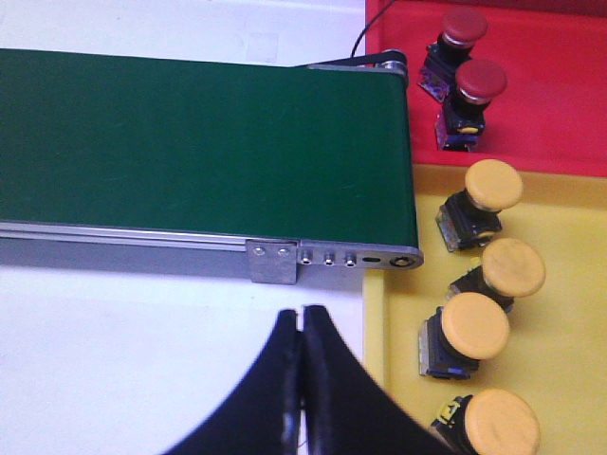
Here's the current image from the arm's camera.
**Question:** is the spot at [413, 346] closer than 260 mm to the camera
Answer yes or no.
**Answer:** No.

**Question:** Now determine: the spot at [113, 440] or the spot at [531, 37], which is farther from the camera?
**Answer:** I think the spot at [531, 37].

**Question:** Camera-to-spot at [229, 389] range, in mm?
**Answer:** 316 mm, roughly.

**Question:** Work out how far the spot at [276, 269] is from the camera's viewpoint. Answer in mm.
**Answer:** Looks like 330 mm.

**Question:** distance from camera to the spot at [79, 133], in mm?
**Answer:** Around 324 mm.

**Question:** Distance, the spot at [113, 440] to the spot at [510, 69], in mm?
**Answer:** approx 472 mm

